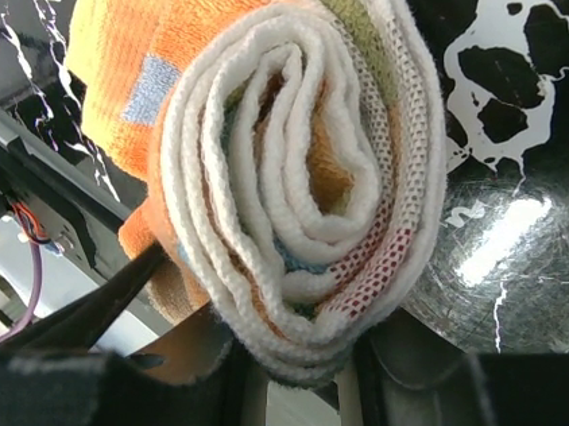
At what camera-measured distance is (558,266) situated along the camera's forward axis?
121mm

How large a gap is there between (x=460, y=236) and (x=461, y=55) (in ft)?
0.17

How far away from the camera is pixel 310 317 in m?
0.09

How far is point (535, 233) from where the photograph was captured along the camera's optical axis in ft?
0.39

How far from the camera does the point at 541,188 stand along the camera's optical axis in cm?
11.0

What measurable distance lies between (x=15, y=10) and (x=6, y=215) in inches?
8.78

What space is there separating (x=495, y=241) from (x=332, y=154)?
5.8 cm

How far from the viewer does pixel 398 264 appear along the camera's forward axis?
0.09 meters

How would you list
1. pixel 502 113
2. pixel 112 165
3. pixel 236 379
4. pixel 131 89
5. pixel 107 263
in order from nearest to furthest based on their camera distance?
pixel 236 379 < pixel 502 113 < pixel 131 89 < pixel 112 165 < pixel 107 263

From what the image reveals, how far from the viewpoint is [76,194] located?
13.05 inches

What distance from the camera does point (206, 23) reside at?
0.379 ft

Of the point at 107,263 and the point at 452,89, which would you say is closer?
the point at 452,89

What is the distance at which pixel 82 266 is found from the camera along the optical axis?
0.41 metres

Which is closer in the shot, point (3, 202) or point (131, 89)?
point (131, 89)

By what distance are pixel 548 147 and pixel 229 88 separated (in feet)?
0.21

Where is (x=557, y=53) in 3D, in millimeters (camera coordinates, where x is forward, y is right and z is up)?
(90, 48, 28)

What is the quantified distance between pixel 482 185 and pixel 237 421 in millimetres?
78

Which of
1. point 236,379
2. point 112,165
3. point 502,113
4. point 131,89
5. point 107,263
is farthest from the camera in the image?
point 107,263

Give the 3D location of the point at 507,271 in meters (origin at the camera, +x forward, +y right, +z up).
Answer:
(0.133, 0.057, -0.015)

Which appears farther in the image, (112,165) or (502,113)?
(112,165)

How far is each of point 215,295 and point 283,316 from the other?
0.039 feet

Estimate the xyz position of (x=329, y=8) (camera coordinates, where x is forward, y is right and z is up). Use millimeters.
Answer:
(98, 9, 39)

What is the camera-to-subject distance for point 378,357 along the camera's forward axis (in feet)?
0.25
